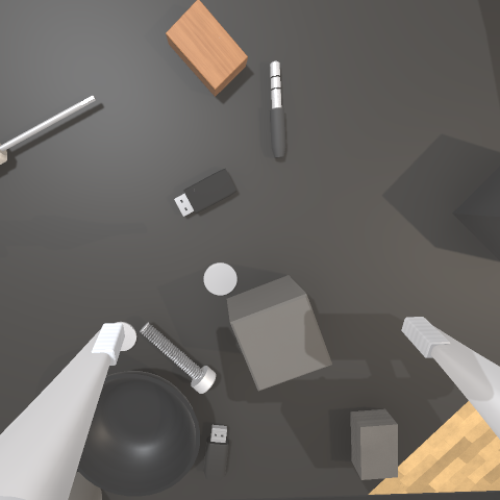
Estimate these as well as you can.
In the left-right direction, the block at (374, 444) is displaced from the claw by 10.6 cm to the right.
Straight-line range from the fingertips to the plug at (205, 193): 12.6 cm.
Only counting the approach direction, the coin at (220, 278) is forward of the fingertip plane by 11.2 cm.
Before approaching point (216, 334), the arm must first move 1.3 cm to the left and 8.6 cm down.
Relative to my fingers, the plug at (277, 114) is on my right.
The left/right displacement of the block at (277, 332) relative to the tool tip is 2.2 cm to the right.
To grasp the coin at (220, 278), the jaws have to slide left.
